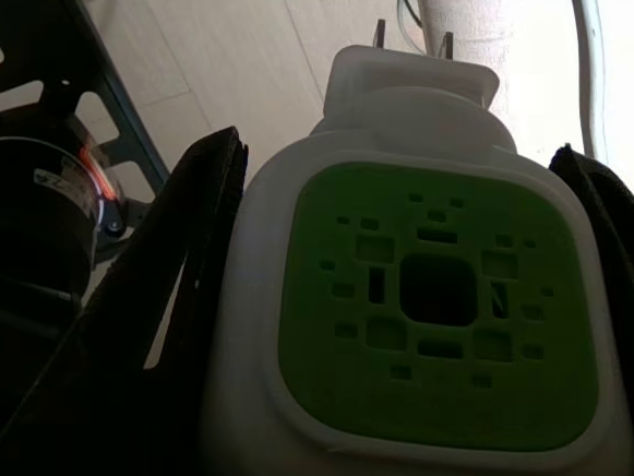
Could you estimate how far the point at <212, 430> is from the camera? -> It's 79 millimetres away.
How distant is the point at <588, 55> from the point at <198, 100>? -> Estimated: 826 millimetres.
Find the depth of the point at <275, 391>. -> The camera is 76 millimetres from the point at <275, 391>.
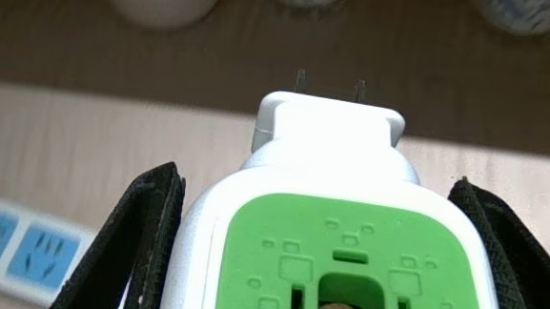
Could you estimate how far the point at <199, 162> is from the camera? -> It's 409 millimetres away.
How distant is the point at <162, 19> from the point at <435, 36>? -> Estimated: 199 millimetres.
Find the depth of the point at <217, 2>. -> The camera is 477 millimetres from the point at <217, 2>.
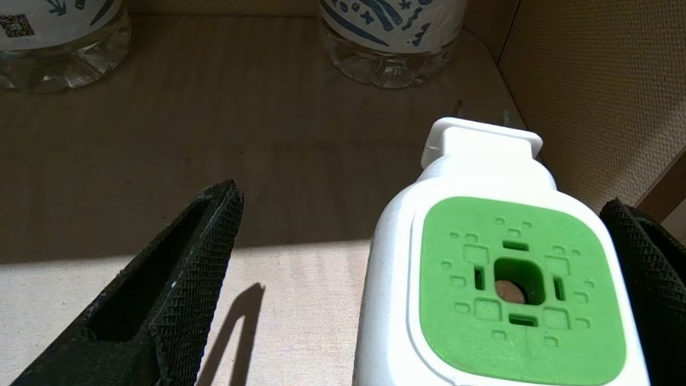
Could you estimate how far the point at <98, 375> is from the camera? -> It's 66 millimetres away.
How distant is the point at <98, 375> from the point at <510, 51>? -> Estimated: 228 millimetres.
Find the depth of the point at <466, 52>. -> The camera is 257 millimetres from the point at <466, 52>.
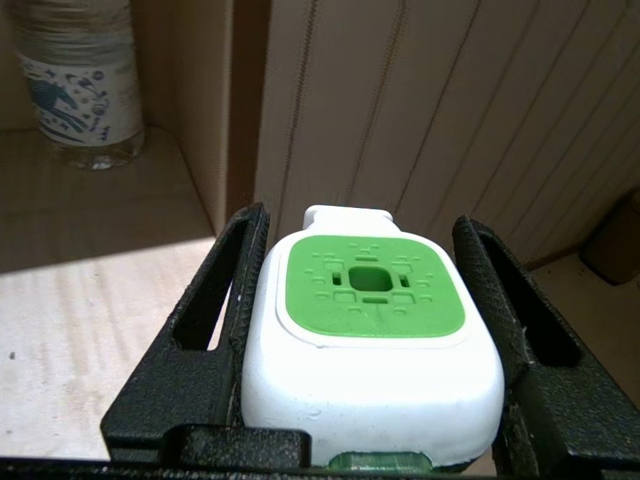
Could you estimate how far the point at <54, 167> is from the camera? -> It's 305 millimetres away.
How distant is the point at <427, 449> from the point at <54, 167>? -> Estimated: 324 millimetres.
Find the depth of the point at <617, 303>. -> The camera is 1400 millimetres from the point at <617, 303>.
